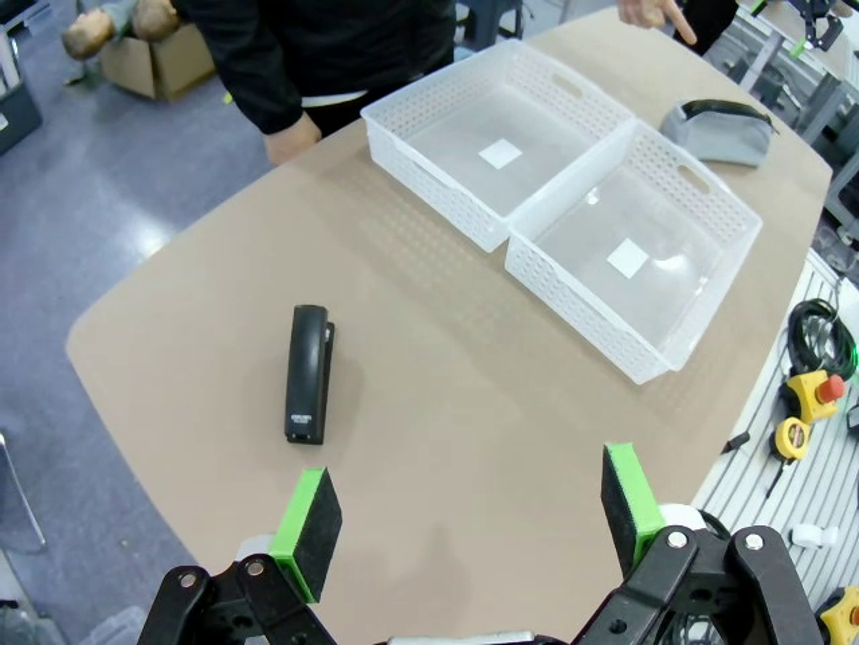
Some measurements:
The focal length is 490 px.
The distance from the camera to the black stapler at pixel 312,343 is 403 millimetres.
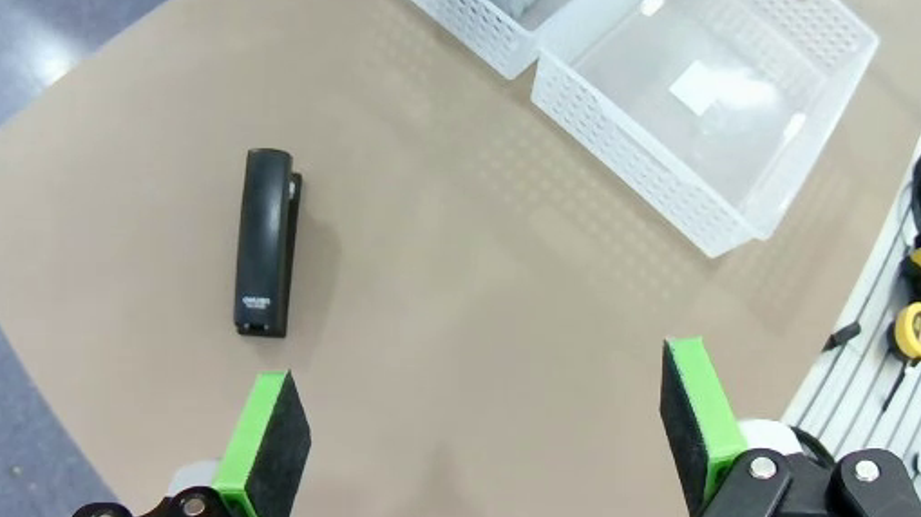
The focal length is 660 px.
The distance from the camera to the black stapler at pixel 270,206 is 402 millimetres.
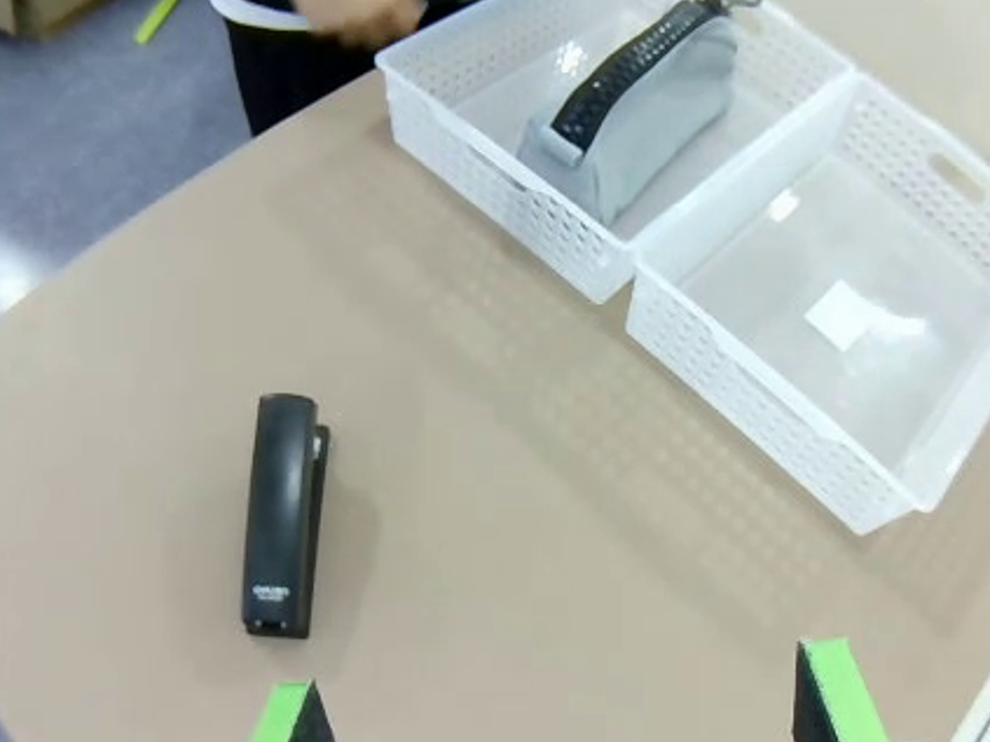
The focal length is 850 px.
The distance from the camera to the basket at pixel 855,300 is 550 millimetres.
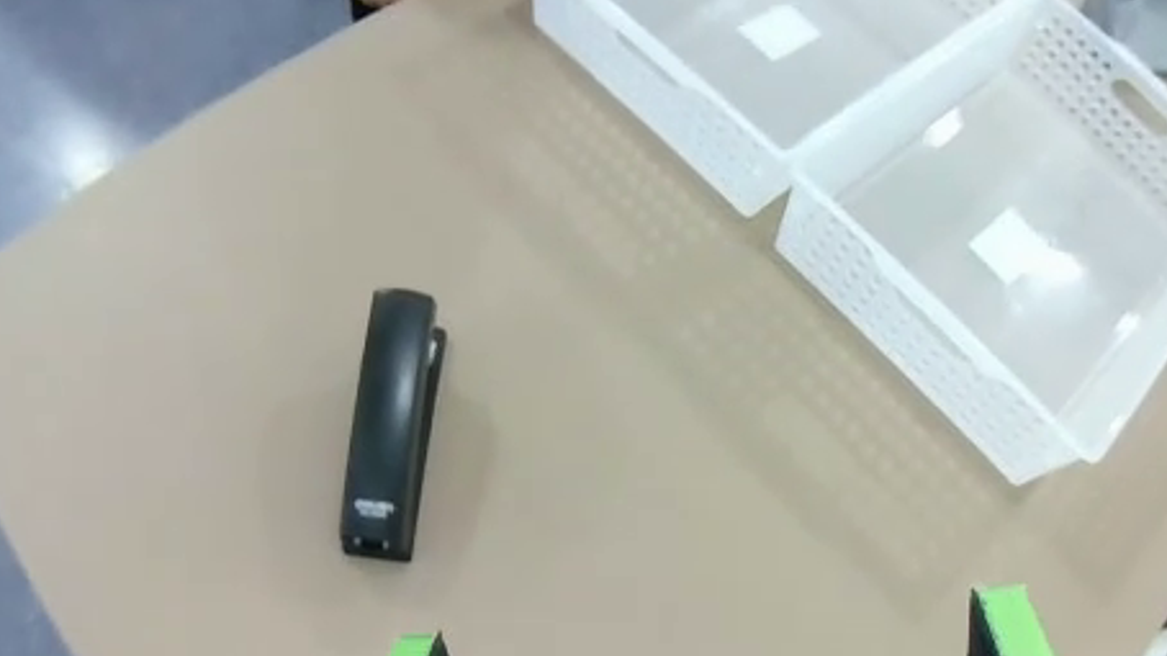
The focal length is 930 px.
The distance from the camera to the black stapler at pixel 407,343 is 403 millimetres.
